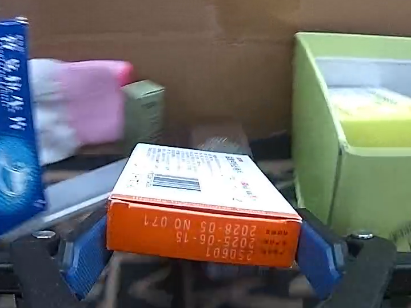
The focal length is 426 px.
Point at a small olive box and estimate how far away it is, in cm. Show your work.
Location: (145, 110)
Edge pixels: (125, 114), (164, 114)
Apparent size = 164 - 125 = 39 px
Real size ≈ 3.0 cm
Depth = focal length * real size / apparent size = 426 * 3.0 / 39 = 32.8 cm
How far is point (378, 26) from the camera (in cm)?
31.0
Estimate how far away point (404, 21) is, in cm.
30.7
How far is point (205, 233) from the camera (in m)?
0.115
